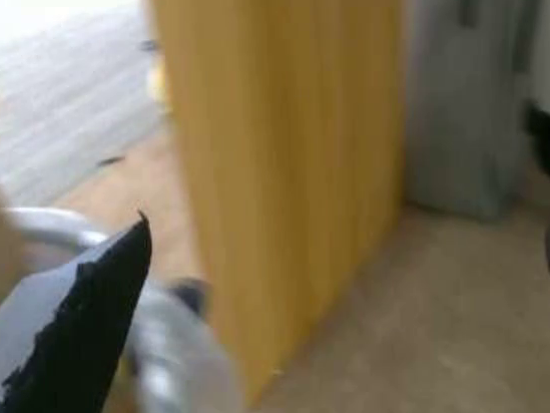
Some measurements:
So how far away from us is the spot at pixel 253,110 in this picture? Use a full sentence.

The spot at pixel 253,110 appears at a camera distance of 48.0 cm.

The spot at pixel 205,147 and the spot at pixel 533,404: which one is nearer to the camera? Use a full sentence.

Looking at the spot at pixel 205,147 and the spot at pixel 533,404, the camera sits closer to the spot at pixel 205,147.

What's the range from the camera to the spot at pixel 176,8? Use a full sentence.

From where the picture was taken, the spot at pixel 176,8 is about 38.8 cm away.

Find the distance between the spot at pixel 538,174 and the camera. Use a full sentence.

From where the picture was taken, the spot at pixel 538,174 is about 81.3 cm away.

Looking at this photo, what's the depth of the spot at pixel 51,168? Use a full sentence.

The spot at pixel 51,168 appears at a camera distance of 106.7 cm.

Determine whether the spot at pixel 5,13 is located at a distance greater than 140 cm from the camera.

yes

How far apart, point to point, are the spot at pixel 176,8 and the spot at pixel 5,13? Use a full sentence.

The real-world distance between the spot at pixel 176,8 and the spot at pixel 5,13 is approximately 178.0 cm.

